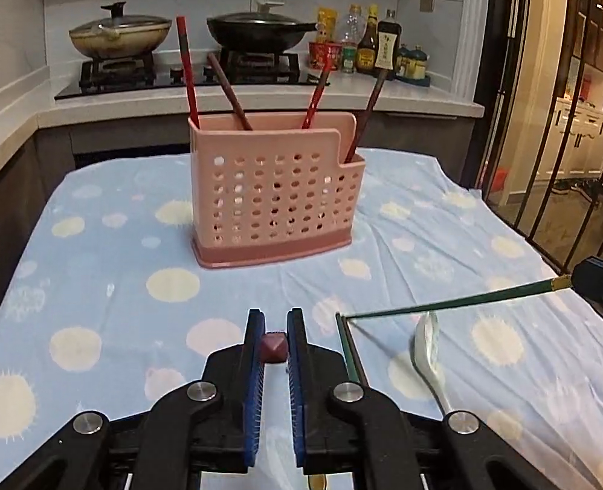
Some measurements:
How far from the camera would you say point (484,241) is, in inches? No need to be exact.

Roughly 19 inches from the viewpoint.

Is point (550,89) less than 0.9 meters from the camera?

no

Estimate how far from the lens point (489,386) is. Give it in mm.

Looks like 281 millimeters.

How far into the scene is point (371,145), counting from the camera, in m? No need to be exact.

I'd estimate 1.03 meters.

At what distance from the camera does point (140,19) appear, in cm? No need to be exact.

I'd say 84 centimeters.

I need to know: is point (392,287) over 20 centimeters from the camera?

yes

